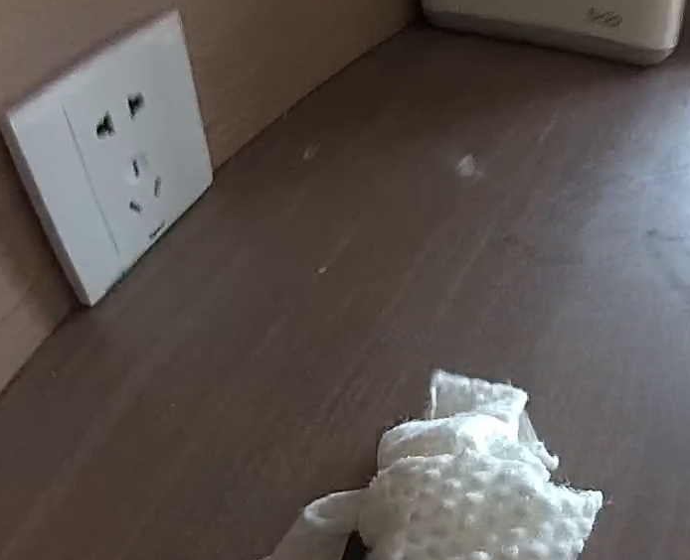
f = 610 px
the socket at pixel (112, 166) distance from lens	21.4 centimetres.
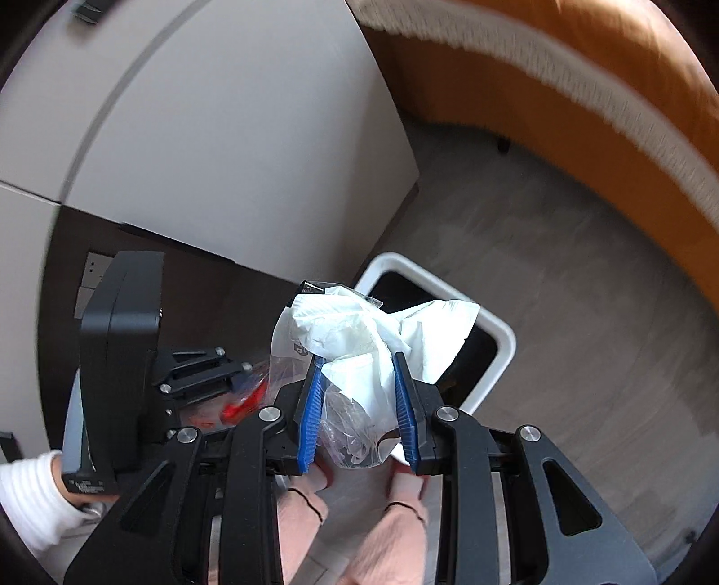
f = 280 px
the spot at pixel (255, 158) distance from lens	24.4 centimetres.
